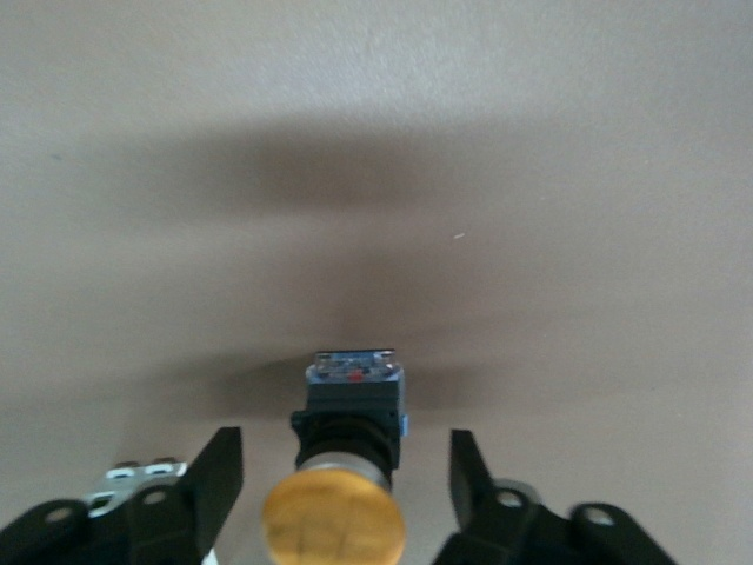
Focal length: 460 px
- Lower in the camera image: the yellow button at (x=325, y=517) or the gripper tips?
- In the camera image, the yellow button at (x=325, y=517) appears lower than the gripper tips.
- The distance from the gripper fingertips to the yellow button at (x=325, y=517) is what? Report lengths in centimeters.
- The fingertips are 4.9 cm from the yellow button at (x=325, y=517).
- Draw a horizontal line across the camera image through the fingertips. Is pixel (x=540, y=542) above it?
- No.
